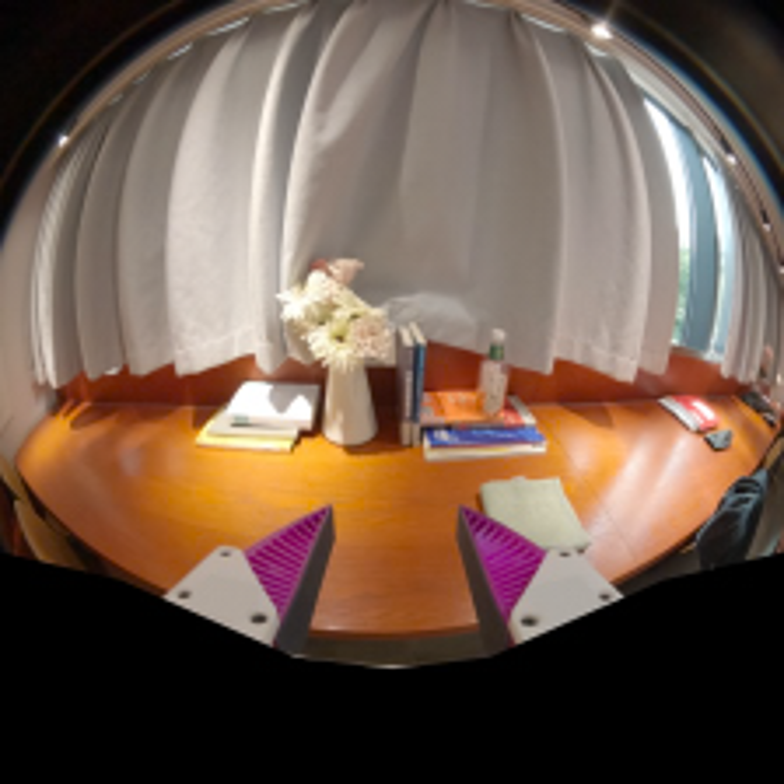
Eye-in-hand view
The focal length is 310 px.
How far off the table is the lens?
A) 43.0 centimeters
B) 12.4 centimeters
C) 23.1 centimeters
A
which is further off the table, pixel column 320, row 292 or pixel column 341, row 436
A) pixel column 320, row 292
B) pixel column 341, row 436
A
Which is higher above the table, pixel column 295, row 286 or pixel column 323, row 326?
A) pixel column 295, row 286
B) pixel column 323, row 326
A
